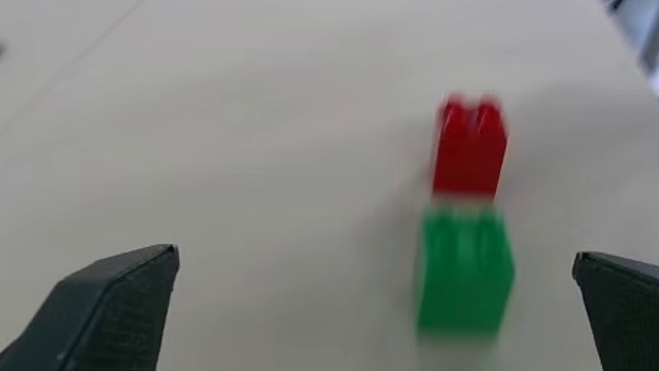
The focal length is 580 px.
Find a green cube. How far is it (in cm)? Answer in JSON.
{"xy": [464, 276], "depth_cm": 20.2}
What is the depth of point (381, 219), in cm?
26.8
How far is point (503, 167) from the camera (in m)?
0.294
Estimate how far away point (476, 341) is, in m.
0.213
